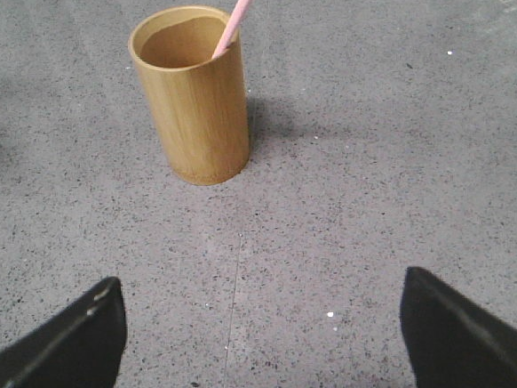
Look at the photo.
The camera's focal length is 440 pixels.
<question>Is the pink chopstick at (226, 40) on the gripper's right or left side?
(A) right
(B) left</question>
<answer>B</answer>
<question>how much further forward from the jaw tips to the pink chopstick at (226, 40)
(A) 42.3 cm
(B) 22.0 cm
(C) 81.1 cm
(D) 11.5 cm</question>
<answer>B</answer>
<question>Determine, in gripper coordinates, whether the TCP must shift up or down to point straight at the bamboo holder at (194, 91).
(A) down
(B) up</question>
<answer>B</answer>
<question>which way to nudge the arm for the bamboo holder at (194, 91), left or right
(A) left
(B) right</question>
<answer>A</answer>
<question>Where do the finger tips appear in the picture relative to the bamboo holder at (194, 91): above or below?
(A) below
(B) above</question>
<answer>A</answer>
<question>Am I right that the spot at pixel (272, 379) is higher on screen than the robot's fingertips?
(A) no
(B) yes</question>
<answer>A</answer>
